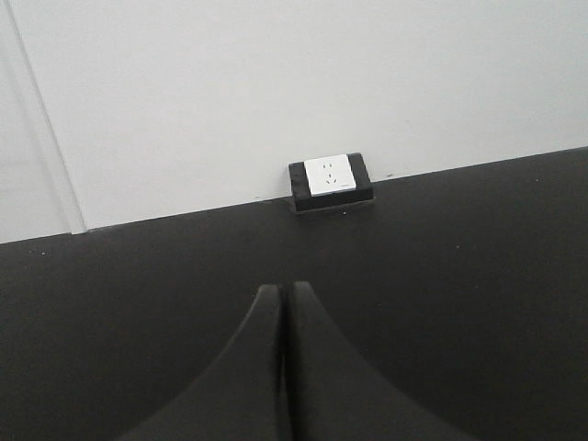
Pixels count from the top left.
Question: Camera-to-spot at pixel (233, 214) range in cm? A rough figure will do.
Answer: 86

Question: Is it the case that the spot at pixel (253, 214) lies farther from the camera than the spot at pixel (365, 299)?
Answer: yes

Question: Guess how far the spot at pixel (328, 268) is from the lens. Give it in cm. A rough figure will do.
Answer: 63

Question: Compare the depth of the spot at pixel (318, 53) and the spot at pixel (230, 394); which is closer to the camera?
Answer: spot at pixel (230, 394)

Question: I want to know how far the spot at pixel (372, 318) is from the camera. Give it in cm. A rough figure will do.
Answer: 51

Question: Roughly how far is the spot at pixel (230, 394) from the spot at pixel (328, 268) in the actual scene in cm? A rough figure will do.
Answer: 57

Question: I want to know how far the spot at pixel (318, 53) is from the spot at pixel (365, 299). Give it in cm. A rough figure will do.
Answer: 47

